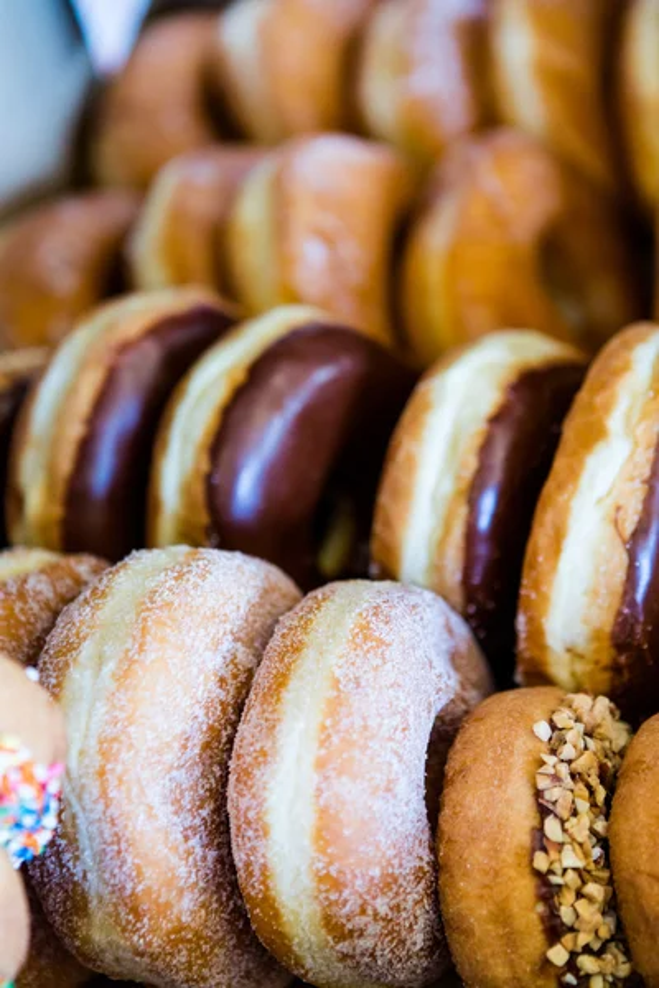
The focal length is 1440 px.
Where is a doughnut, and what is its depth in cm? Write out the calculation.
Location: (473, 478)
Edge pixels: (447, 600), (509, 333)
Span in pixels = sqrt((509 - 447)**2 + (600 - 333)**2) = 274 px
Real span ~ 7.6 cm
Distance from the camera = focal length * real span / span in pixels = 1440 * 7.6 / 274 = 39.9 cm
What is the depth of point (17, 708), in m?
0.310
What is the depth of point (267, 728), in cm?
33.6
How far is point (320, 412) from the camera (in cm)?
42.4
